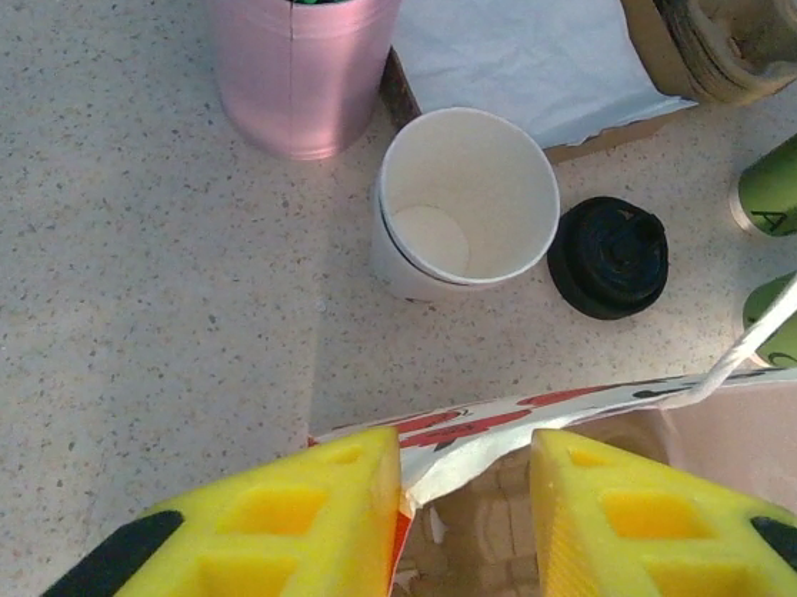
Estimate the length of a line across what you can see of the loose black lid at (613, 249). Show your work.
Actual span ≈ 8.5 cm
Opposite edges: (588, 315), (631, 204)
Apparent span = sqrt((631 - 588)^2 + (315 - 204)^2) = 119 px
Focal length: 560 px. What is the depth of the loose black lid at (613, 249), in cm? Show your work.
Distance from the camera = focal length * actual span / apparent span = 560 * 8.5 / 119 = 40.0 cm
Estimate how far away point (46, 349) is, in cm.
30.4
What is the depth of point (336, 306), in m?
0.354
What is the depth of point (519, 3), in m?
0.421
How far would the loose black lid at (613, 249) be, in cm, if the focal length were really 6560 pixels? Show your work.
Distance from the camera = focal length * actual span / apparent span = 6560 * 8.5 / 119 = 468.6 cm
